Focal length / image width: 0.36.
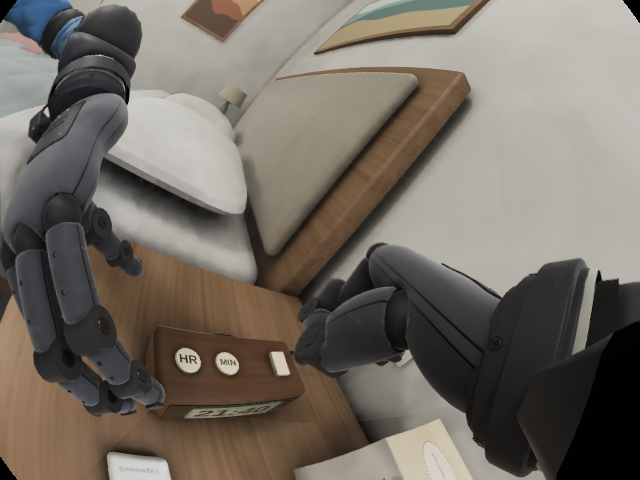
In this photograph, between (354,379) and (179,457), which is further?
(354,379)

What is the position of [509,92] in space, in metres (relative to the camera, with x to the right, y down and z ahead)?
(0.362, -0.282, 0.275)

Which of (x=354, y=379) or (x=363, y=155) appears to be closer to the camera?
(x=354, y=379)

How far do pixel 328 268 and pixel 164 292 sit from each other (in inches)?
11.92

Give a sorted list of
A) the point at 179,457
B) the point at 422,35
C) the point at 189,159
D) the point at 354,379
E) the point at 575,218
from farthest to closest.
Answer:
the point at 422,35 → the point at 189,159 → the point at 354,379 → the point at 575,218 → the point at 179,457

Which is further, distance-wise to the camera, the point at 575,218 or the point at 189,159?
the point at 189,159

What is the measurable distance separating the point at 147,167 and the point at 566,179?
63.3 centimetres

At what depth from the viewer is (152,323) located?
0.200 meters

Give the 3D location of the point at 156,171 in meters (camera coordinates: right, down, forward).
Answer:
(-0.267, -0.112, 0.304)

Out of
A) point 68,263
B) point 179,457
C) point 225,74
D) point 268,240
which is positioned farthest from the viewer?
point 225,74

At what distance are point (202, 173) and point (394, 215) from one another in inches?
13.85

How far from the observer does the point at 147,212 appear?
326 millimetres

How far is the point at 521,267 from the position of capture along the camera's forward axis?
0.215 m

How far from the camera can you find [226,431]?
0.160m

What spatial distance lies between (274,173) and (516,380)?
23.71 inches

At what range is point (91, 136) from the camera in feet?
0.209

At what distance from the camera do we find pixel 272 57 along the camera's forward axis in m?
1.830

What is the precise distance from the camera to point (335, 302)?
0.456ft

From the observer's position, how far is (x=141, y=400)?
0.204ft

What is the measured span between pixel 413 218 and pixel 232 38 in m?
2.484

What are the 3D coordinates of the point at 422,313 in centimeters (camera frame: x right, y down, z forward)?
(3.3, 2.3, 6.7)

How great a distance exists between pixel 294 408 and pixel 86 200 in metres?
0.294

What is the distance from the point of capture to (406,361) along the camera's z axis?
277 millimetres
